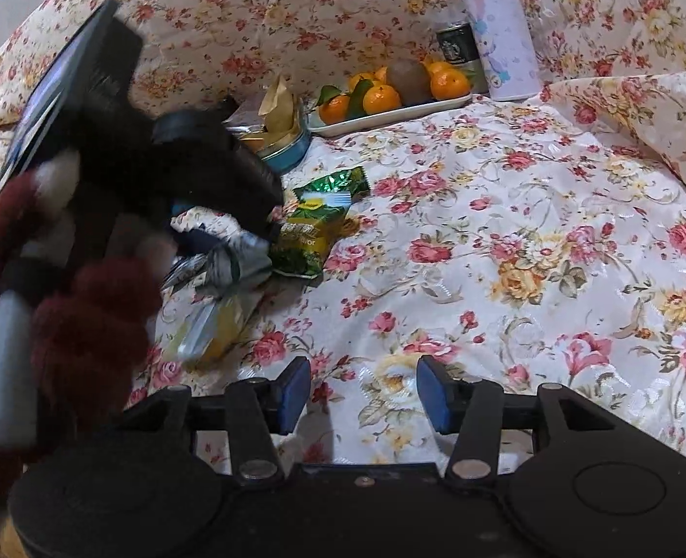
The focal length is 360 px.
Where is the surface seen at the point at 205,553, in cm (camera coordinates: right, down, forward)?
(-2.0, 3.8, 3.7)

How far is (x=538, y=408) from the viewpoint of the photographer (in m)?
0.076

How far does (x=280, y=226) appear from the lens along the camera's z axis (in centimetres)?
22.7

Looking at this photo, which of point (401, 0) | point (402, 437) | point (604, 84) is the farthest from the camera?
point (401, 0)

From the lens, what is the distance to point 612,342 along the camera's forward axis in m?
0.134

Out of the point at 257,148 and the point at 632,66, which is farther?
the point at 257,148

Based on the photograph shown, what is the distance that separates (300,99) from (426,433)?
1.423 feet

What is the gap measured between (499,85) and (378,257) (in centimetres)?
26.0

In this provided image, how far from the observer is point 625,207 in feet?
0.561

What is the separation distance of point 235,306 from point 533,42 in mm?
421

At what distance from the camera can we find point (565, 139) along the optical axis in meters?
0.254

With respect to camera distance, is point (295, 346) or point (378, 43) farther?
point (378, 43)

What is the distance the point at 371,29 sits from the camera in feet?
1.282

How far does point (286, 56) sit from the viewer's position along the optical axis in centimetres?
42.5

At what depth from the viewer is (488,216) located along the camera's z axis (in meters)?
0.223

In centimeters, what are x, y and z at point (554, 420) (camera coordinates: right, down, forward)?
(4.5, 3.1, 6.5)

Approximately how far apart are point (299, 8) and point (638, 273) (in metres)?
0.454

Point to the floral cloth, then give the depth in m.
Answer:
(528, 258), 0.186 m
